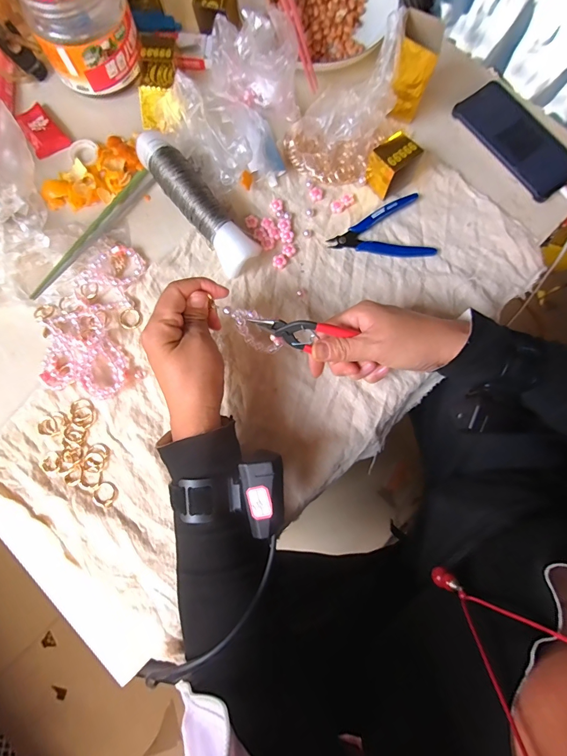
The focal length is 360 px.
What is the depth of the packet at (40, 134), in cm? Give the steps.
Endpoints: (27, 110), (57, 152)
Actual span: about 6.4 cm
Span in the image = sqrt((57 - 27)^2 + (152 - 110)^2) = 52 px
Depth = focal length * actual span / span in the image = 360 * 6.4 / 52 = 44.3 cm
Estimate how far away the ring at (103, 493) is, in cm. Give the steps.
Endpoints: (114, 484), (97, 505)
Actual span: about 2.8 cm
Span in the image = sqrt((114 - 97)^2 + (505 - 484)^2) = 27 px
Depth = focal length * actual span / span in the image = 360 * 2.8 / 27 = 37.3 cm
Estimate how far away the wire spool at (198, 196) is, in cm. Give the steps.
Endpoints: (141, 134), (247, 266)
Actual span: about 19.1 cm
Span in the image = sqrt((247 - 141)^2 + (266 - 134)^2) = 169 px
Depth = focal length * actual span / span in the image = 360 * 19.1 / 169 = 40.7 cm
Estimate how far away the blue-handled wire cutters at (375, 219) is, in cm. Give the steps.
Endpoints: (327, 241), (437, 252)
Actual span: about 12.8 cm
Span in the image = sqrt((437 - 327)^2 + (252 - 241)^2) = 111 px
Depth = focal length * actual span / span in the image = 360 * 12.8 / 111 = 41.5 cm
